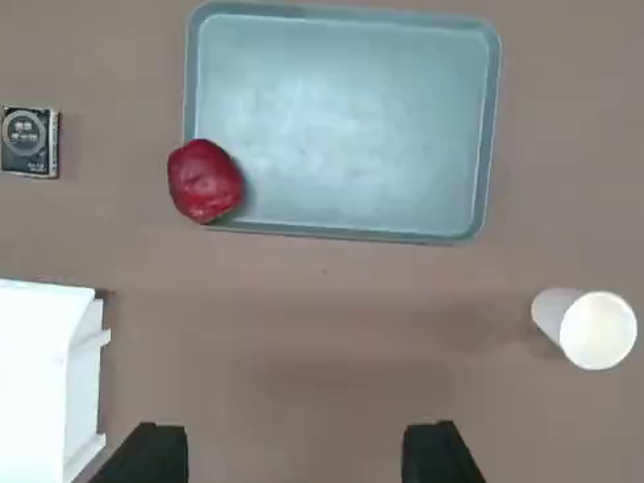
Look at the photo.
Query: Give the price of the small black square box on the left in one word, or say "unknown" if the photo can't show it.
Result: Unknown
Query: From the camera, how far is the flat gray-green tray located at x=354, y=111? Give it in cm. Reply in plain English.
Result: Close to 58.8 centimeters.
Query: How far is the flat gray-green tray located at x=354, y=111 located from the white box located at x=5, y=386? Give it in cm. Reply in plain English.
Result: 50.0 centimeters
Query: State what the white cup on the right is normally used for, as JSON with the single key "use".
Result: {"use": "holding drinks"}
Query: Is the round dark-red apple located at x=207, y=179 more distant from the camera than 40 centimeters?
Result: Yes
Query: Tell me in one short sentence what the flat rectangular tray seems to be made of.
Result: It seems to be made of plastic.
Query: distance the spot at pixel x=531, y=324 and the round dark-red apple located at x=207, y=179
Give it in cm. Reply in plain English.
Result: It's about 41.2 centimeters.
